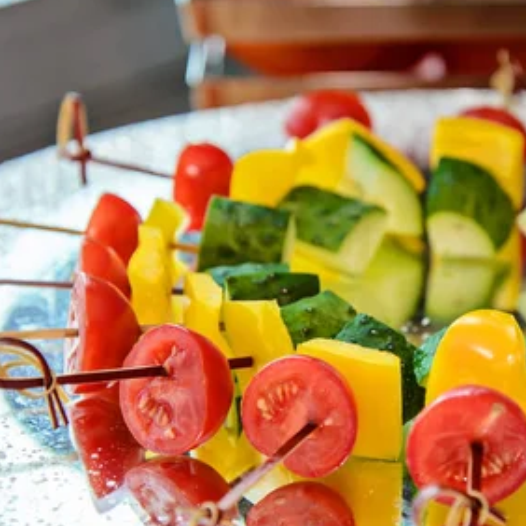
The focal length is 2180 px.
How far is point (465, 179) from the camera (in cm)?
58.6
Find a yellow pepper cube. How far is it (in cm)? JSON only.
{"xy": [487, 364], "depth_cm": 46.0}
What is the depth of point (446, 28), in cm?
71.2
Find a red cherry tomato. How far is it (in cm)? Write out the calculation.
Pixel: (178, 390)
Endpoints: (166, 452), (185, 329)
Span in the image = sqrt((185 - 166)^2 + (452 - 329)^2) = 124 px
True span ≈ 2.6 cm
Depth = focal length * true span / span in the image = 2180 * 2.6 / 124 = 45.7 cm
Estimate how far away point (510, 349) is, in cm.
46.1
